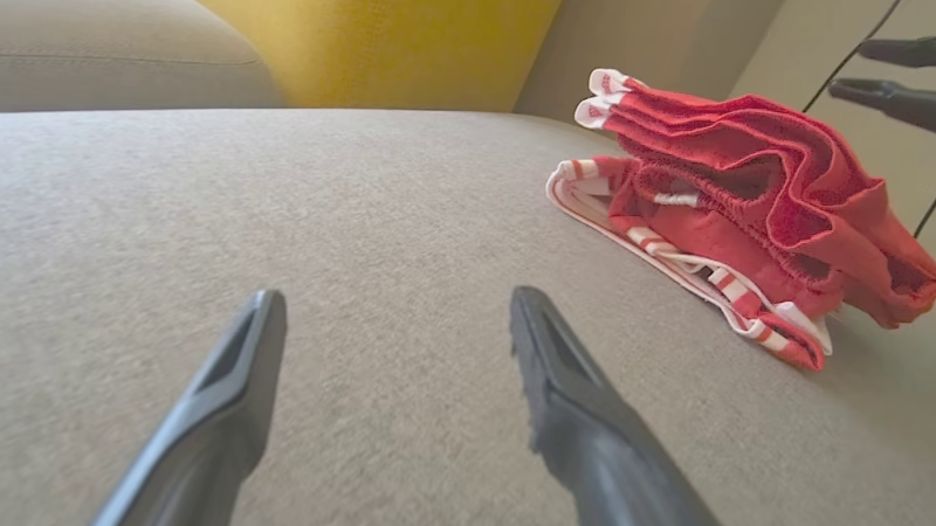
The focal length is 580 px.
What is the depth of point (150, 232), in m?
0.183
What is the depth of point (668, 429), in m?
0.182
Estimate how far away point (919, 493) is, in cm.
20.3
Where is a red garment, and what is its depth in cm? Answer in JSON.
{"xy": [791, 219], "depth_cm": 23.4}
